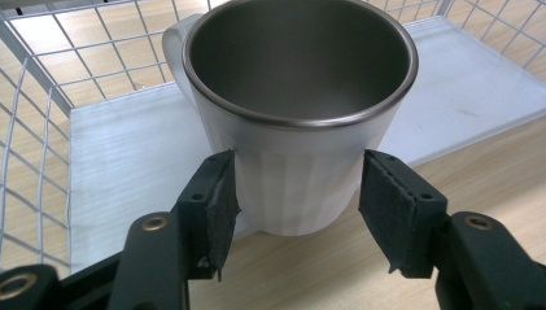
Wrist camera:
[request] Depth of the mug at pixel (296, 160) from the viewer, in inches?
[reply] Around 3.5 in.
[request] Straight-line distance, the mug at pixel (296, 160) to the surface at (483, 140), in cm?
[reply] Best guess: 22.2 cm.
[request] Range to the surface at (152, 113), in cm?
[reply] Depth: 22.6 cm.
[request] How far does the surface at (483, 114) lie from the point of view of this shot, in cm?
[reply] The surface at (483, 114) sits about 23.0 cm away.
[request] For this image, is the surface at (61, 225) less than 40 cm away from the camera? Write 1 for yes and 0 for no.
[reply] 1
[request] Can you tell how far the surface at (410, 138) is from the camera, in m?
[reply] I'd estimate 0.214 m.
